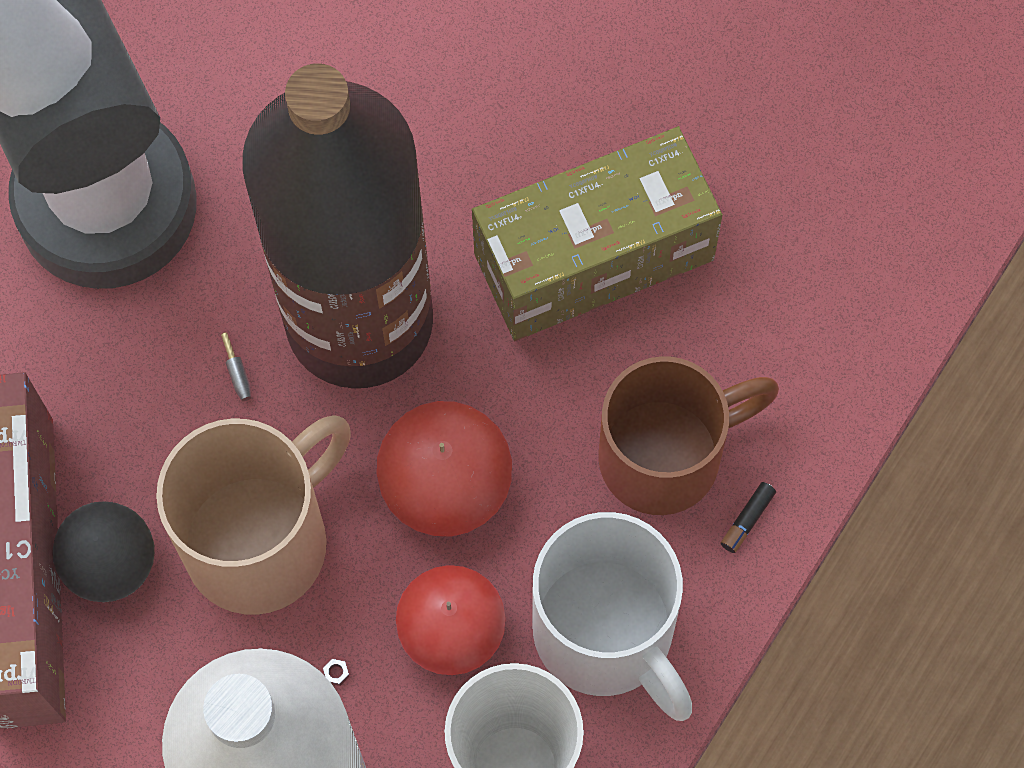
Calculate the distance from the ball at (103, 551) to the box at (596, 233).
0.33m
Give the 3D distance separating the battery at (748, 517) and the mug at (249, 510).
0.29m
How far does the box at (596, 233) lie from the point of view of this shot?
1.43m
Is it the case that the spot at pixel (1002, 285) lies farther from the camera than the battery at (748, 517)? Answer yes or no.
Yes
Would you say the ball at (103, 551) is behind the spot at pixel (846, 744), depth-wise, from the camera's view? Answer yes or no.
No
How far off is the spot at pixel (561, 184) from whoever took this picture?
1.44m
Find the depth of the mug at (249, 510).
1.45m
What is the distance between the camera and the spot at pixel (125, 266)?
1.47m
